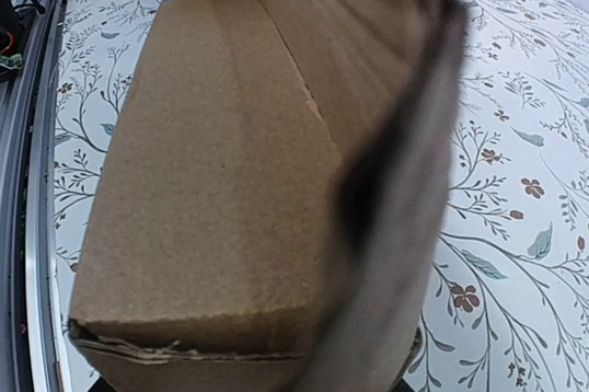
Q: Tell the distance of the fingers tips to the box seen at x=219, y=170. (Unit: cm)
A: Around 5.5 cm to the box seen at x=219, y=170.
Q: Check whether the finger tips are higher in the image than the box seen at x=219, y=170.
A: No.
